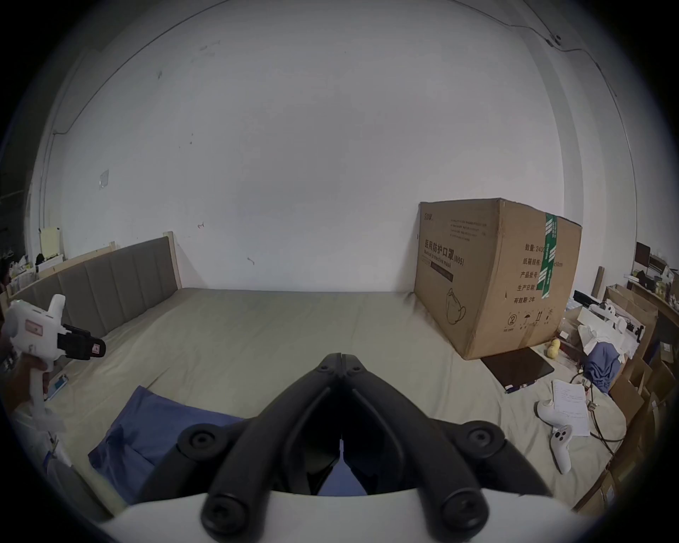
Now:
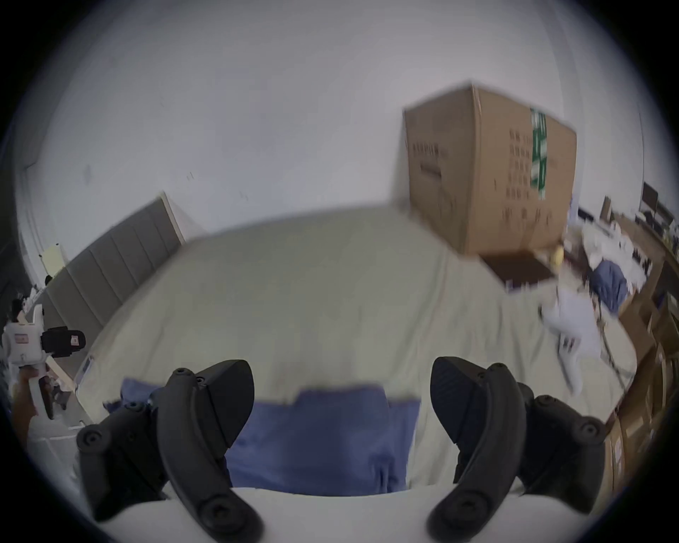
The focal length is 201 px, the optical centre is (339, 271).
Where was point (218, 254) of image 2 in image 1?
[216, 318]
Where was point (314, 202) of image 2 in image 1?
[321, 283]
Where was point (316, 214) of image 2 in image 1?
[321, 296]
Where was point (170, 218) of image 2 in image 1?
[172, 260]
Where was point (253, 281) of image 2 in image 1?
[254, 366]
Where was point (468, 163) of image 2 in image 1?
[484, 275]
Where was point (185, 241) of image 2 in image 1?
[182, 288]
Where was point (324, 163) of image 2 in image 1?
[337, 246]
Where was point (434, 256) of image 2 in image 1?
[439, 361]
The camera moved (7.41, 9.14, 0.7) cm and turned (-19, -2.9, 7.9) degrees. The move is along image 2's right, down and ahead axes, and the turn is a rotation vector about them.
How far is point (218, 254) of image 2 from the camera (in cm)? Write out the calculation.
Match in image 1: (216, 318)
Lens distortion: too large to triangulate
Depth: about 81.7 cm
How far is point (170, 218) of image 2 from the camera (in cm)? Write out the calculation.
Match in image 1: (172, 260)
Lens distortion: too large to triangulate
Depth: about 101.4 cm
